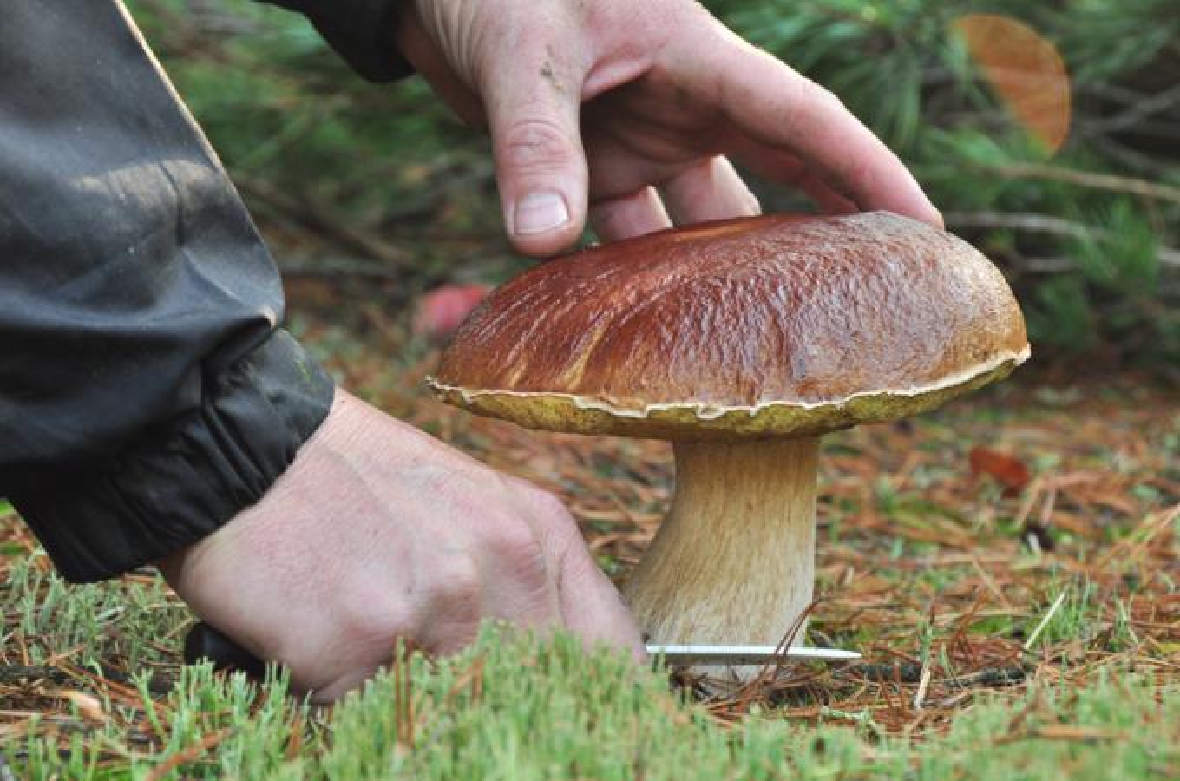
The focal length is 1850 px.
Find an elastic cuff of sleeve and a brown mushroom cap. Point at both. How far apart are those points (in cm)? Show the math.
Elastic cuff of sleeve: pixel (188, 467), depth ≈ 46.9 cm
Brown mushroom cap: pixel (741, 332), depth ≈ 49.2 cm
Offset in the image plane ≈ 14.7 cm
Depth offset = 49.2 − 46.9 = 2.3 cm
Total distance = √(offset in the image plane² + depth offset²) = √(14.7² + 2.3²) = 14.9 cm
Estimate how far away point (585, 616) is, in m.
0.501
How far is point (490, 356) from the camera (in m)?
0.521
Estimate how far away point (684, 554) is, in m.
0.560
